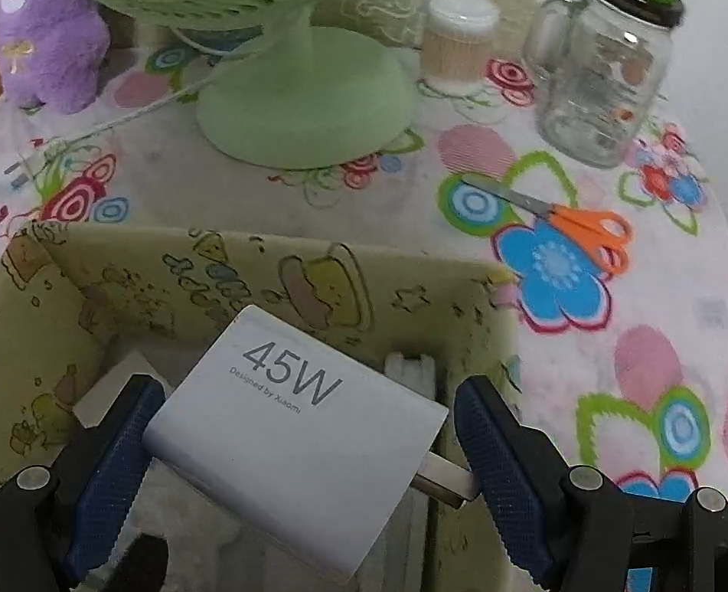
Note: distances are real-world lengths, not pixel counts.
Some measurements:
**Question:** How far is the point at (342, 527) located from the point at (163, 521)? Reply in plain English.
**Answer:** Measured point to point, the point at (342, 527) and the point at (163, 521) are 11.7 centimeters apart.

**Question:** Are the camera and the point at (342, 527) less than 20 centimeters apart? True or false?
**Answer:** True

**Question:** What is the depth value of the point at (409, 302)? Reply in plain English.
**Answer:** In camera coordinates, the point at (409, 302) has a depth of 17.0 centimeters.

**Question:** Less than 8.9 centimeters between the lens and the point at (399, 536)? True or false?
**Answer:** False

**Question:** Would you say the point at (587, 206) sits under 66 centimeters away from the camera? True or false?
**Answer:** True

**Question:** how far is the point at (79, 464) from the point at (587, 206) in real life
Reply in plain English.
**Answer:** The estimated distance from the point at (79, 464) to the point at (587, 206) is 32.5 centimeters.

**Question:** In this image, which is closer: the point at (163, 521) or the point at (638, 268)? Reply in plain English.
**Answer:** Between the point at (163, 521) and the point at (638, 268), the one more in the foreground is the point at (163, 521).

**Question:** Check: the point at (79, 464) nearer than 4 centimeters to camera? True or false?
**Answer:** False

